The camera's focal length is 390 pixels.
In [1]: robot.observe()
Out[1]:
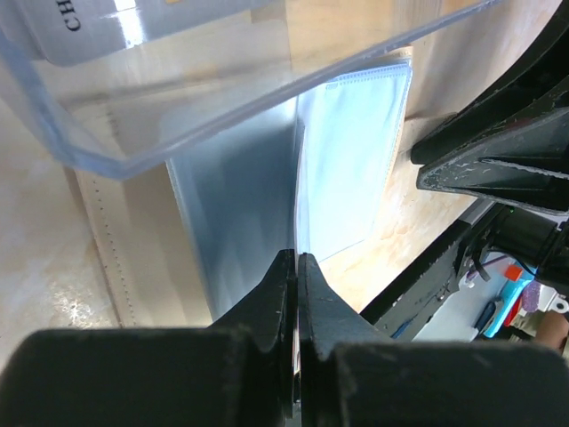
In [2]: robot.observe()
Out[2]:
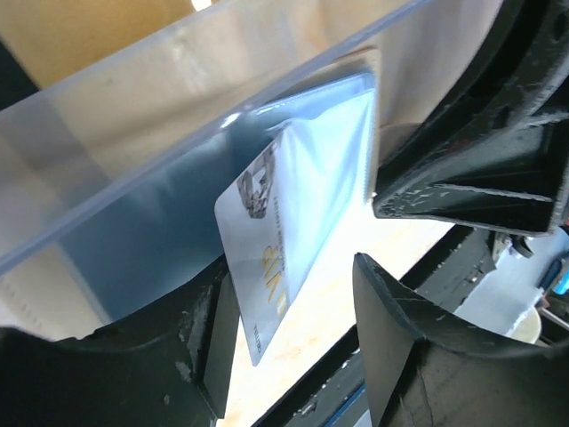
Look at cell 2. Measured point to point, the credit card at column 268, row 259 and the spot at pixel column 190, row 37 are 87 millimetres apart.
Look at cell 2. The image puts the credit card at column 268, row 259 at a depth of 160 millimetres.
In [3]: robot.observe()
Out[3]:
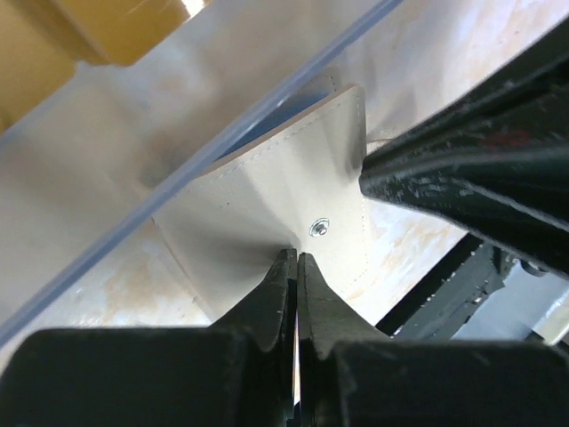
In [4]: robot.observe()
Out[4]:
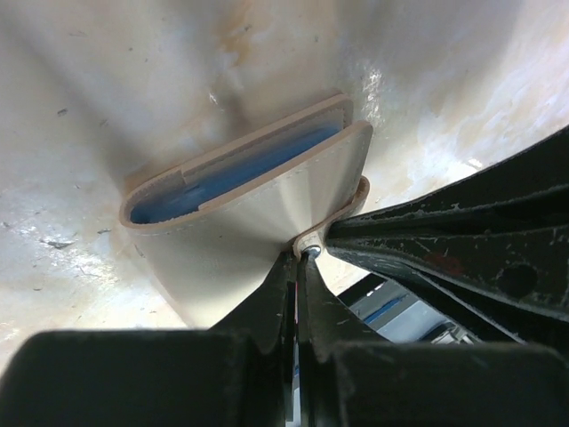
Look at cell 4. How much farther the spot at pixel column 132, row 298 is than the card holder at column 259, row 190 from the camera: 32 millimetres.
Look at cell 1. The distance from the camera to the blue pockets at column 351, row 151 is 183 millimetres.
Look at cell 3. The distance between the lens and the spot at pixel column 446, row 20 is 156 millimetres.
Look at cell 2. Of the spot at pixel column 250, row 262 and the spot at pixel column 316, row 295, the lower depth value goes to the spot at pixel column 250, row 262.
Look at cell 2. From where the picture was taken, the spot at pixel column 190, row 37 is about 114 millimetres away.
